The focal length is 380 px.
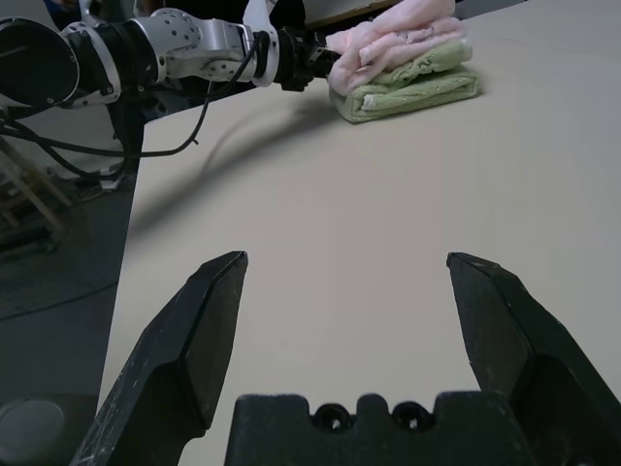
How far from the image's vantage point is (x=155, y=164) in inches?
19.38

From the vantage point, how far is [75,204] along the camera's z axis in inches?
90.69

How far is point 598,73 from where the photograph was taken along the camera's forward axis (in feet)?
1.384

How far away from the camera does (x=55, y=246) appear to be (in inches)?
77.32

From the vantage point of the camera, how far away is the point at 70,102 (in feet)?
1.002

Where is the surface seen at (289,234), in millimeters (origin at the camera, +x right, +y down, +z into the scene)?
(-12, 2, 315)

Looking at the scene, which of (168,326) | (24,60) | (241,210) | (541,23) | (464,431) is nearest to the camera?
(464,431)

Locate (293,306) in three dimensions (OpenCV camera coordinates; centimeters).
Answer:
(-0.7, 4.9, 25.4)

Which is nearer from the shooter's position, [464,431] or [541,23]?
[464,431]

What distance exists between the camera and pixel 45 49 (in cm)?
27.5

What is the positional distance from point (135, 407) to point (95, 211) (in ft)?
7.916

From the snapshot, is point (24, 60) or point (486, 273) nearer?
point (486, 273)

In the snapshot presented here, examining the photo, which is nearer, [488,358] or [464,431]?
[464,431]

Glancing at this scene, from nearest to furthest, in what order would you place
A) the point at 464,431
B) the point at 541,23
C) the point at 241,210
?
the point at 464,431
the point at 241,210
the point at 541,23

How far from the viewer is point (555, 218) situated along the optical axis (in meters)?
0.263

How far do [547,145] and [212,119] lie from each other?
0.440m

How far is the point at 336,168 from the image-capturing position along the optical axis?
1.253 ft

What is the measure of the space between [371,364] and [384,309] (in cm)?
3.9

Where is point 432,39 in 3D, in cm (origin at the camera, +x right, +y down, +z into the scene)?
(14.0, -21.0, 41.1)

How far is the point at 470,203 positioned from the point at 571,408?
9.73 inches

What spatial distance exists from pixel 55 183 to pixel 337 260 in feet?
8.548

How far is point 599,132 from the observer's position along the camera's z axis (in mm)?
333

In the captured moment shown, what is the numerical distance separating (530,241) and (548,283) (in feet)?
0.126
